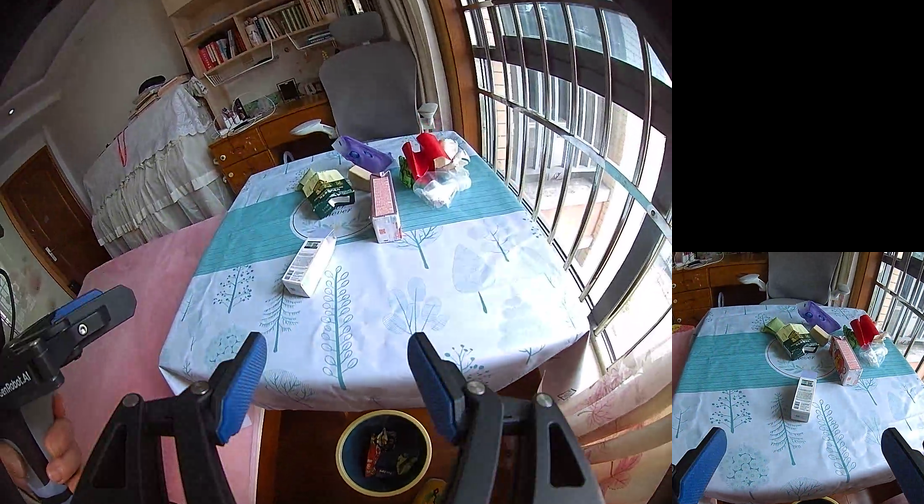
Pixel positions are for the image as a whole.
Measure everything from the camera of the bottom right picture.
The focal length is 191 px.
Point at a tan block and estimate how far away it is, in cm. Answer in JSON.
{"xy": [820, 334], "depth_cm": 52.9}
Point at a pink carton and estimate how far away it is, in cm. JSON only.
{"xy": [846, 360], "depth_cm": 42.9}
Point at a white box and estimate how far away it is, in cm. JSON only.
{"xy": [803, 397], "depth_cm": 36.0}
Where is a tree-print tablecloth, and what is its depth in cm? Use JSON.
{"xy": [771, 445], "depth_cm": 31.8}
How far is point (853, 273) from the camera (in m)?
1.082
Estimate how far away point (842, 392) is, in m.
0.428
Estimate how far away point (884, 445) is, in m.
0.104
